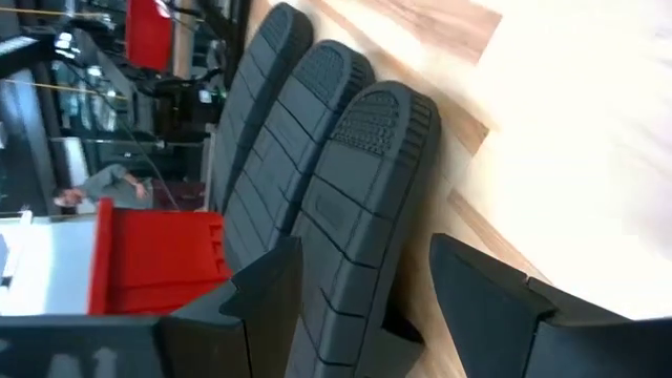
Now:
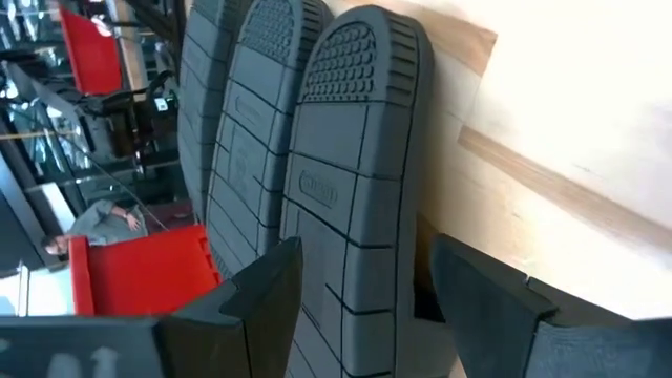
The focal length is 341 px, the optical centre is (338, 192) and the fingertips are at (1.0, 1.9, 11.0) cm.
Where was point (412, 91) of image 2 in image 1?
[417, 158]
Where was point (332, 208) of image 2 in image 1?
[337, 229]
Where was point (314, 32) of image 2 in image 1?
[356, 86]
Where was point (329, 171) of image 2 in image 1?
[341, 199]
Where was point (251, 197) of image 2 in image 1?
[272, 203]
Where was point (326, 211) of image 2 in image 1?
[332, 230]
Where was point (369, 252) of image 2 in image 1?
[358, 269]
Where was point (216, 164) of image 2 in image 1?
[248, 166]
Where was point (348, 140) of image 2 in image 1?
[361, 180]
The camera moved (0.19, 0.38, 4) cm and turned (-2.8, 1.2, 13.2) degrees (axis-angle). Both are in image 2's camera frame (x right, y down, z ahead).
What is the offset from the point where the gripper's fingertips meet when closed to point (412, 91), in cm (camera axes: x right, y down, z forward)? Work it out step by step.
Same point in image 1: (417, 158)
Lens distortion: small
Without the rotation = (417, 158) rotated by (2.8, -1.2, -13.2) degrees = (398, 125)
Shift in y = 125 - 91 = 34 px
Pixels from centre = 125 - 192 = -67 px
Depth = (focal length × move down - pixels from centre × move ahead) / shift = (341 × 0.38 - (-67) × 4) / 34 = (129.58 - (-268)) / 34 = 397.58 / 34 = 11.7 cm
Right of the camera = (x - centre x) × depth / focal length = (412 - 338) × 11.7 / 341 = 2.5 cm
Down from the camera = (y - centre y) × depth / focal length = (91 - 192) × 11.7 / 341 = -3.5 cm
From the fingertips = (right, down, depth) - fingertips = (2.5, -3.5, 11.7) - (1.0, 1.9, 11.0) = (1.5, -5.4, 0.7) cm
Between the fingers? no
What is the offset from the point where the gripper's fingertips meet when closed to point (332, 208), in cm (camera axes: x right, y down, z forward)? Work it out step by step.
Same point in image 1: (337, 229)
Lens distortion: small
Without the rotation = (337, 229) rotated by (2.8, -1.2, -13.2) degrees = (336, 212)
Shift in x = 336 - 332 = 4 px, too small to triangulate
Depth by eye ≈ 13.8 cm
Right of the camera = (x - centre x) × depth / focal length = (332 - 338) × 13.8 / 341 = -0.2 cm
Down from the camera = (y - centre y) × depth / focal length = (208 - 192) × 13.8 / 341 = 0.6 cm
From the fingertips = (right, down, depth) - fingertips = (-0.2, 0.6, 13.8) - (1.0, 1.9, 11.0) = (-1.2, -1.3, 2.8) cm
Between the fingers? no
